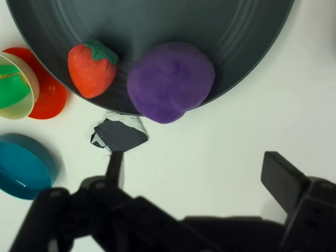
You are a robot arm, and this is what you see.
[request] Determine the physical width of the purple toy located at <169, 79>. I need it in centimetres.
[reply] That'd be about 7.9 cm.
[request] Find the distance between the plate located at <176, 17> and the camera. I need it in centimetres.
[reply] Roughly 25.2 cm.
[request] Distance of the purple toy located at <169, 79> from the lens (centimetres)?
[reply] Roughly 22.1 cm.
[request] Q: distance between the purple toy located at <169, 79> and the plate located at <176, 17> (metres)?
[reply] Around 0.073 m.
